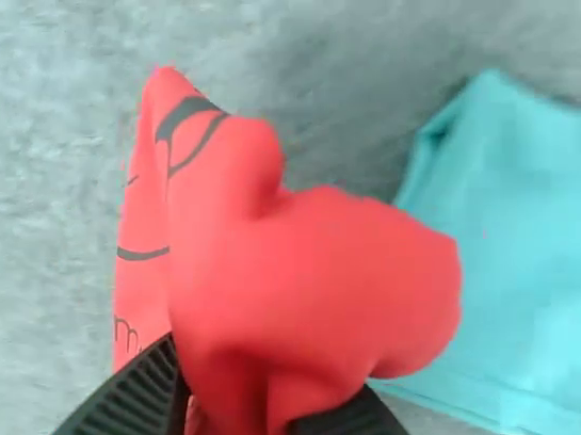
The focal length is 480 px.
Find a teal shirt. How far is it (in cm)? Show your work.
Pixel: (517, 245)
Endpoints: (481, 426), (525, 89)
Size in pixels = √((525 − 481)² + (426 − 89)²) = 340 px
Real size ≈ 16.6 cm
Depth = focal length × real size / size in pixels = 480 × 16.6 / 340 = 23.4 cm
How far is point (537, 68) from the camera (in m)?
0.272
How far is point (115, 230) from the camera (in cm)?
27.1
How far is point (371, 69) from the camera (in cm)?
26.7
